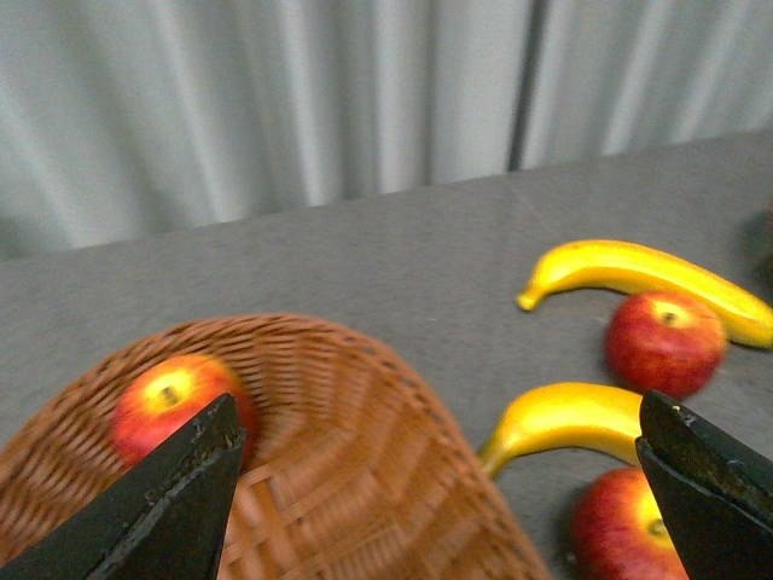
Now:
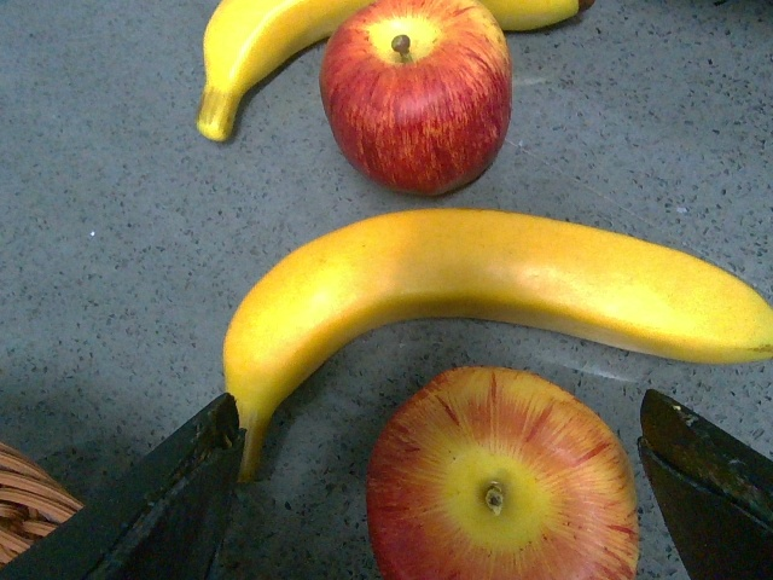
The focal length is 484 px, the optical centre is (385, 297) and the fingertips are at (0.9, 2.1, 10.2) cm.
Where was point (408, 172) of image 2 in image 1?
[646, 377]
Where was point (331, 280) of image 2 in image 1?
[586, 406]
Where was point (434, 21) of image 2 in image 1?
[692, 314]
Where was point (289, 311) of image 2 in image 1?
[555, 408]
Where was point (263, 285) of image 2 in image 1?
[544, 389]
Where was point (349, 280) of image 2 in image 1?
[596, 411]
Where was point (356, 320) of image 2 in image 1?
[586, 435]
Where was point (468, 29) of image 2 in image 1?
[709, 327]
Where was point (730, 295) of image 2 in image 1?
out of view
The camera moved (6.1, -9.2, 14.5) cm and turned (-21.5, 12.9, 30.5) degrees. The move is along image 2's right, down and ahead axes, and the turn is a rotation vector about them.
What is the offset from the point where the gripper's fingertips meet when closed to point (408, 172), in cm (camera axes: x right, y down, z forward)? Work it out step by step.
Match in image 1: (646, 377)
Lens distortion: small
Corrected for the turn = (646, 377) rotated by (21.5, -12.9, -30.5) degrees = (489, 89)
Parallax in y = 89 - 172 = -83 px
Pixels from centre = 89 - 297 = -208 px
Depth = (focal length * move down - pixels from centre * move ahead) / parallax = (484 * (-9.2) - (-208) * 14.5) / (-83) = (-4452.8 - (-3016)) / (-83) = -1436.8 / (-83) = 17.3 cm
Right of the camera = (x - centre x) * depth / focal length = (408 - 385) * 17.3 / 484 = 0.8 cm
Down from the camera = (y - centre y) * depth / focal length = (172 - 297) * 17.3 / 484 = -4.5 cm
Offset = (right, down, depth) - fingertips = (0.8, -4.5, 17.3) - (0.9, 2.1, 10.2) = (-0.1, -6.6, 7.1) cm
Between the fingers? no
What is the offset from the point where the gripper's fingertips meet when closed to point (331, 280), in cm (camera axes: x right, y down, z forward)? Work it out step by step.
Match in image 1: (586, 406)
Lens distortion: small
Corrected for the turn = (586, 406) rotated by (21.5, -12.9, -30.5) degrees = (453, 144)
Parallax in y = 144 - 280 = -136 px
Pixels from centre = 144 - 297 = -153 px
Depth = (focal length * move down - pixels from centre * move ahead) / parallax = (484 * (-9.2) - (-153) * 14.5) / (-136) = (-4452.8 - (-2218.5)) / (-136) = -2234.3 / (-136) = 16.4 cm
Right of the camera = (x - centre x) * depth / focal length = (331 - 385) * 16.4 / 484 = -1.8 cm
Down from the camera = (y - centre y) * depth / focal length = (280 - 297) * 16.4 / 484 = -0.6 cm
Offset = (right, down, depth) - fingertips = (-1.8, -0.6, 16.4) - (0.9, 2.1, 10.2) = (-2.7, -2.7, 6.2) cm
Between the fingers? no
